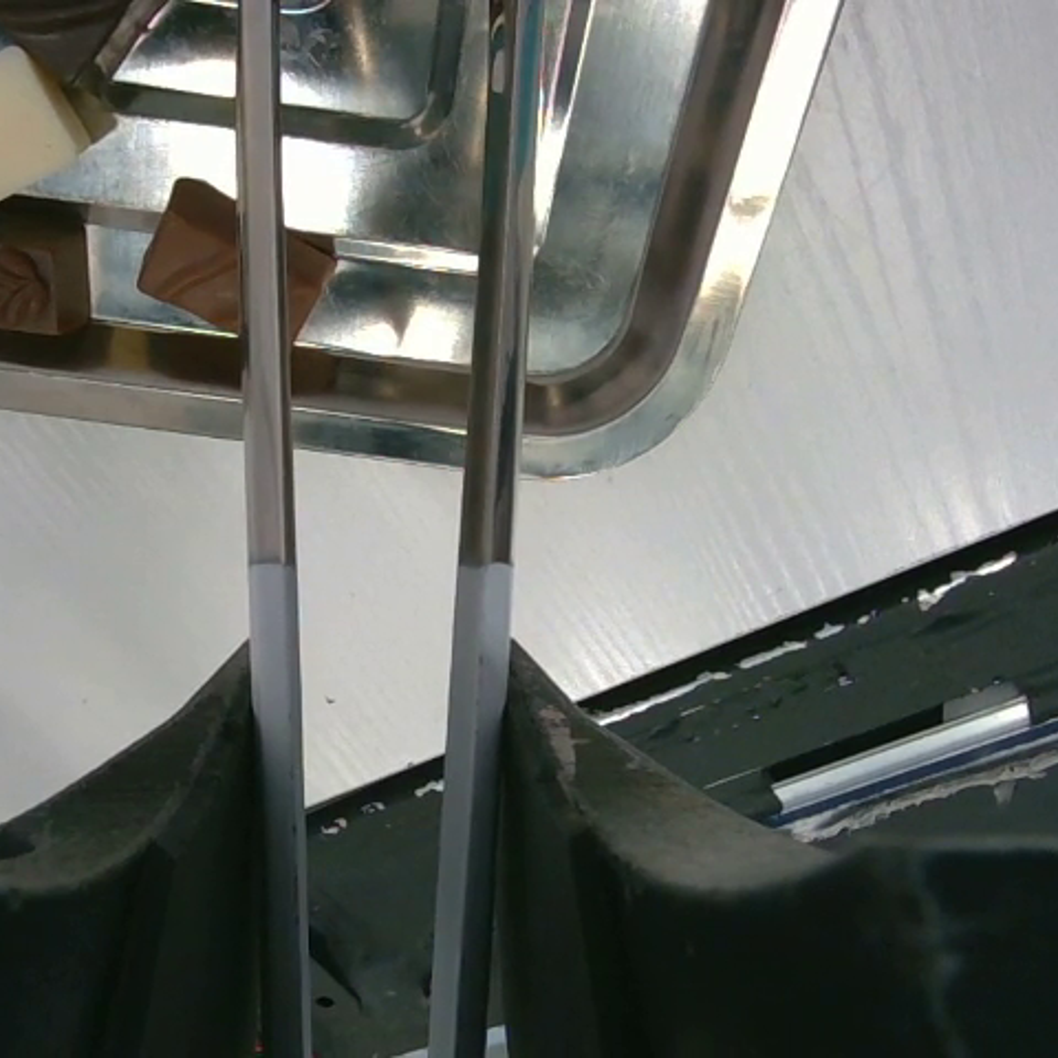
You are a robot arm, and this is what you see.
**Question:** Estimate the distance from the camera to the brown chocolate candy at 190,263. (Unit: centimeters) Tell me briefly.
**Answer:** About 18.4 cm.

